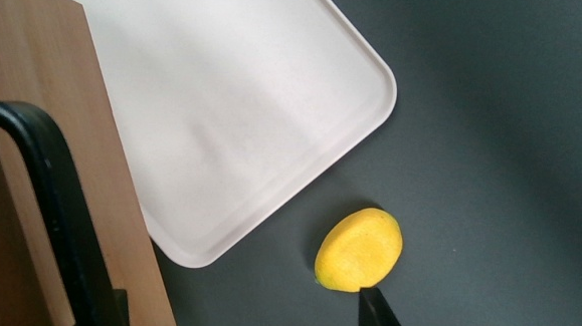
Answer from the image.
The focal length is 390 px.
(1) By how much, and which way, is the thin black bar handle at (x=50, y=202) off to the side of the gripper? Tell me briefly.
Solution: From here, 0.047 m left.
(2) For the thin black bar handle at (x=50, y=202), give the up-or-down offset from the gripper's boresight in the wrist image. Tell me briefly.
Solution: Offset is 0.049 m up.
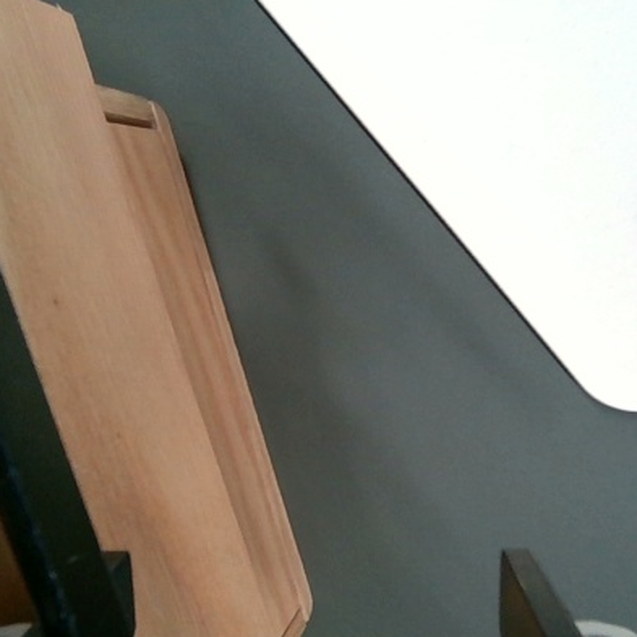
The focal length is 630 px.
(3) By how much, and which way, is the cream tray at (x=602, y=135) off to the side of the gripper? Tell me briefly.
Solution: From here, 0.134 m right.
(4) For the cream tray at (x=602, y=135), give the up-or-down offset from the gripper's boresight in the wrist image. Tell me briefly.
Solution: Offset is 0.138 m up.
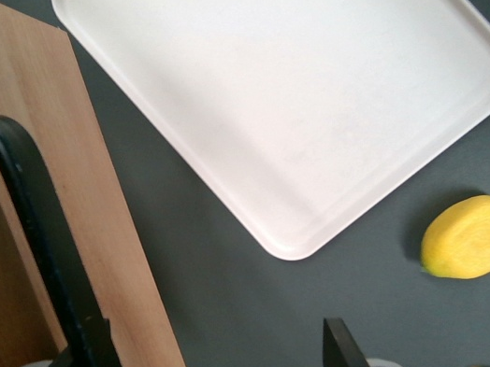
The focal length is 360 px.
(5) By how much, and which way, is the yellow lemon at (x=473, y=237) off to the side of the gripper? Tell me briefly.
Solution: From here, 0.204 m right.
(6) For the yellow lemon at (x=473, y=237), give the up-or-down offset from the gripper's boresight in the wrist image. Tell me briefly.
Solution: Offset is 0.005 m up.
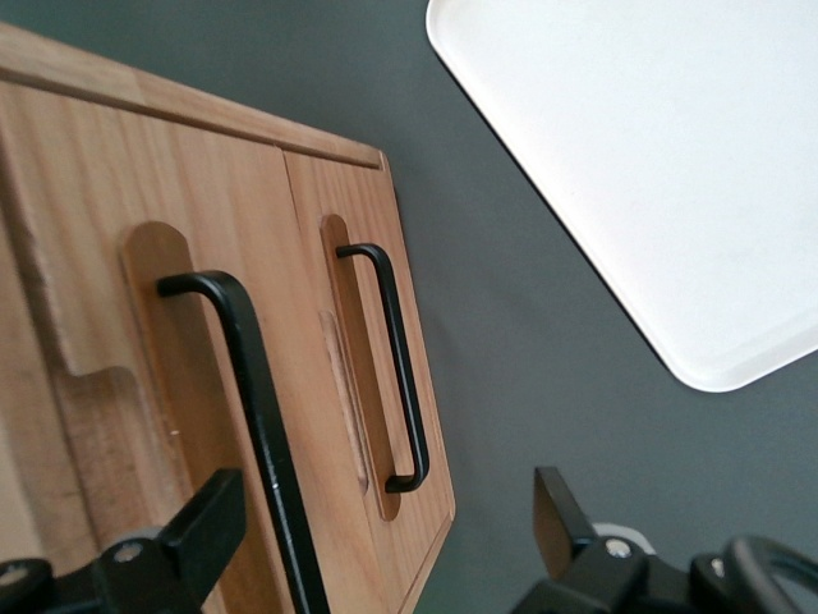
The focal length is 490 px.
(7) By how much, and which way, is the beige tray at (x=666, y=168) off to the side of the gripper? Tell me briefly.
Solution: From here, 0.192 m right.
(8) For the thin black bar handle at (x=256, y=408), give the up-or-down offset from the gripper's boresight in the wrist image. Tell me briefly.
Solution: Offset is 0.015 m up.
